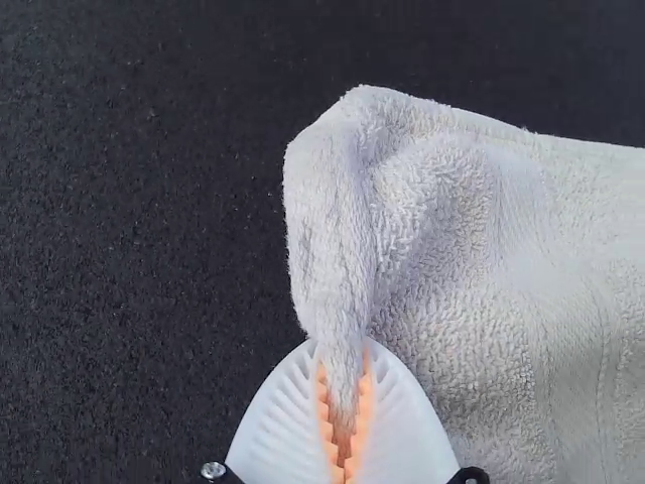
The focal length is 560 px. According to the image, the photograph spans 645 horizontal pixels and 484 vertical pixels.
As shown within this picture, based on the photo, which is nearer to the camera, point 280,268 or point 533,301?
point 533,301

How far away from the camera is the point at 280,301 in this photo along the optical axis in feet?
0.531

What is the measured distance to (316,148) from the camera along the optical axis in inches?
5.20

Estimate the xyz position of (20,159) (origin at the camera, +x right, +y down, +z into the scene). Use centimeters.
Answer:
(-11.8, -3.3, 16.4)

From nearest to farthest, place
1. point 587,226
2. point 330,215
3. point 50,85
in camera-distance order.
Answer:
point 330,215
point 587,226
point 50,85

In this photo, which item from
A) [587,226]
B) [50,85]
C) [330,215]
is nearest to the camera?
[330,215]

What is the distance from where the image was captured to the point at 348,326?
0.117 metres

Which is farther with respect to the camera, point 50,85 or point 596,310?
point 50,85

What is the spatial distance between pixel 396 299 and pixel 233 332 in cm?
5.2

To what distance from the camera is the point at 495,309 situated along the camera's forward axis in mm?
137

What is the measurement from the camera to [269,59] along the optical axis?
7.35 inches

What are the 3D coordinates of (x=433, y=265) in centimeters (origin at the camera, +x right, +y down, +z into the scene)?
(2.2, 0.3, 13.8)

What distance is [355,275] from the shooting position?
4.83 inches

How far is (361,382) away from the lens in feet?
0.364

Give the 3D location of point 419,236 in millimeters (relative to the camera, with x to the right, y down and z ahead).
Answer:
(18, -4, 136)

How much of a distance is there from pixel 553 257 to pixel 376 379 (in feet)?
0.226

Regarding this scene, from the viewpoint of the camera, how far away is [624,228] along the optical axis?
15.3cm

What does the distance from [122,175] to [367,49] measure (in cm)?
9.8

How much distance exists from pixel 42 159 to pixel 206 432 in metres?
0.109

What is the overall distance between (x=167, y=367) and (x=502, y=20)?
18.5 cm

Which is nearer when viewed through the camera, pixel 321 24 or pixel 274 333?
pixel 274 333

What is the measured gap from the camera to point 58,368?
14.7 cm

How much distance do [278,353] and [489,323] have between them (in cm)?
6.1
